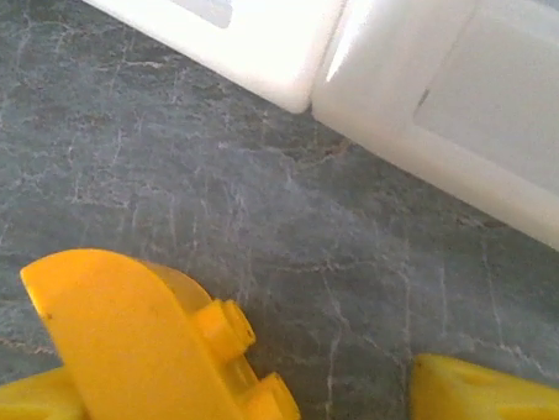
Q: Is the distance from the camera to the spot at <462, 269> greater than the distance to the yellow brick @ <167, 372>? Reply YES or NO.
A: YES
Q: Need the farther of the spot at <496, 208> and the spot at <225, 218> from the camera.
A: The spot at <225, 218>
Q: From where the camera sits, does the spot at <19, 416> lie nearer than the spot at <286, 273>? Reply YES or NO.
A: YES
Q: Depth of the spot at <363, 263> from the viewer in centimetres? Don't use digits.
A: Ten centimetres
